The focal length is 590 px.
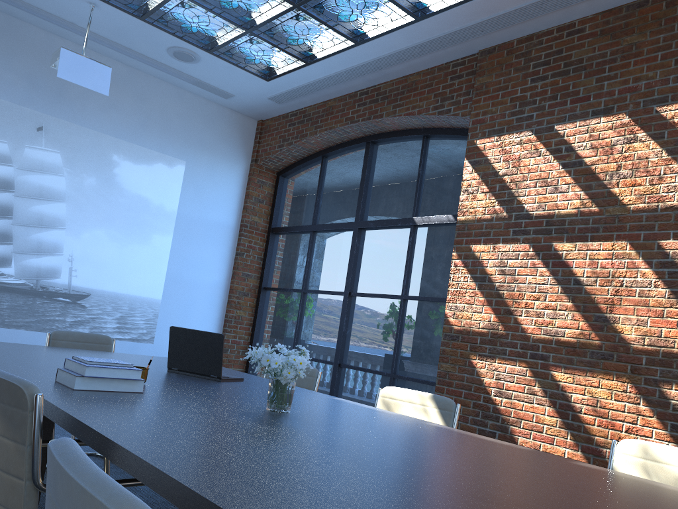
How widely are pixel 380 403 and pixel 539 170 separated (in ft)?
8.04

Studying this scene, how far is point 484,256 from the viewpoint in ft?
16.5

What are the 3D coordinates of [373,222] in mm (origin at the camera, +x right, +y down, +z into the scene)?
(400, -638, 6743)

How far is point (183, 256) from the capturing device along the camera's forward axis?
7555 millimetres

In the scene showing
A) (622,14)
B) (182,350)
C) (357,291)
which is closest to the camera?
(182,350)

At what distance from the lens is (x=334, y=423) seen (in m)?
2.49

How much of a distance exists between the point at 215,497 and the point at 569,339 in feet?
12.1

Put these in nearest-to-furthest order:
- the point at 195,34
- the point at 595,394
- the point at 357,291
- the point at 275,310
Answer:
the point at 595,394 < the point at 195,34 < the point at 357,291 < the point at 275,310

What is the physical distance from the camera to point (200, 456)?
1.54 meters

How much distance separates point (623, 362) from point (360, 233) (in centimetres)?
355

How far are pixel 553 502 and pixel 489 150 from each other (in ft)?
13.3

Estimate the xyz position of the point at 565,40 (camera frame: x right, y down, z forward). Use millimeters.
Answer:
(1859, -1948, 4822)

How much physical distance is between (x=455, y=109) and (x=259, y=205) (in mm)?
3461

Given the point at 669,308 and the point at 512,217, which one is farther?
the point at 512,217

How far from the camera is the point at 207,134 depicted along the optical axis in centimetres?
774

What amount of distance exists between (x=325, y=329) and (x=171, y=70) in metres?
3.59

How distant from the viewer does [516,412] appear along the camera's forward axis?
4.56 meters

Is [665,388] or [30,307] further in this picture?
[30,307]

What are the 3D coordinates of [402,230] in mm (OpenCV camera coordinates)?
(698, -518, 6477)

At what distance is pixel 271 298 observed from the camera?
8.08 metres

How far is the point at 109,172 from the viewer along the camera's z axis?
272 inches

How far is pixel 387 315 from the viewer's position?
6418mm

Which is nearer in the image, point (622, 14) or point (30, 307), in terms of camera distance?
point (622, 14)
